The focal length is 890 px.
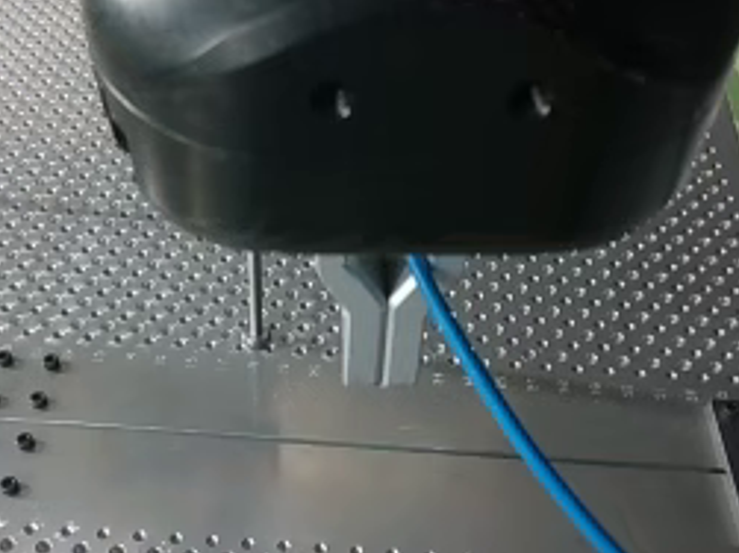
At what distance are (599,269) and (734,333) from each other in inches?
3.88

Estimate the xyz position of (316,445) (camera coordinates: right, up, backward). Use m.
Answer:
(-0.032, -0.102, -0.534)

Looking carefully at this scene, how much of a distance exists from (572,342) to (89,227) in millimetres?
351

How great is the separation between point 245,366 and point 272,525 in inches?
4.47

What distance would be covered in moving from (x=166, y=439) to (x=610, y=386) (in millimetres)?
283

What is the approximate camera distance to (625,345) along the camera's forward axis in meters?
0.609

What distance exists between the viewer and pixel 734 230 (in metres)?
0.697

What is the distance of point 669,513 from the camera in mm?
522

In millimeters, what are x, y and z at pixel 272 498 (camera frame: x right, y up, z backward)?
(-56, -127, -506)

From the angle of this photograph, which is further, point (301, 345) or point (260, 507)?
point (301, 345)

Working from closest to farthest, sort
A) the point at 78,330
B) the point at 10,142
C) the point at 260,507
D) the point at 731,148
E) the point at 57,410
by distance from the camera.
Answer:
the point at 260,507 → the point at 57,410 → the point at 78,330 → the point at 10,142 → the point at 731,148

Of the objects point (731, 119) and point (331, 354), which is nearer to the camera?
point (331, 354)

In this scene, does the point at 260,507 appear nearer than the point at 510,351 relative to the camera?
Yes

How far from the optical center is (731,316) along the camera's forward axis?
0.635 meters

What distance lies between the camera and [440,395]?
567mm

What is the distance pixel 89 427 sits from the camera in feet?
1.738

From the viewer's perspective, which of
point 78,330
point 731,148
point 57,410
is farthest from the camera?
point 731,148

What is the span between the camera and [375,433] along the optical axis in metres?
0.543

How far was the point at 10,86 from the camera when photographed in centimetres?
75.7

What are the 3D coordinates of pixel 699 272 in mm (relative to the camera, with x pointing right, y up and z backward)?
(236, 3, -662)

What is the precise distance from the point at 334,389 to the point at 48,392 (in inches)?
7.01

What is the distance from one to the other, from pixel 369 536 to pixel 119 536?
0.454 feet

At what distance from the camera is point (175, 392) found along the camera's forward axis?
21.71 inches
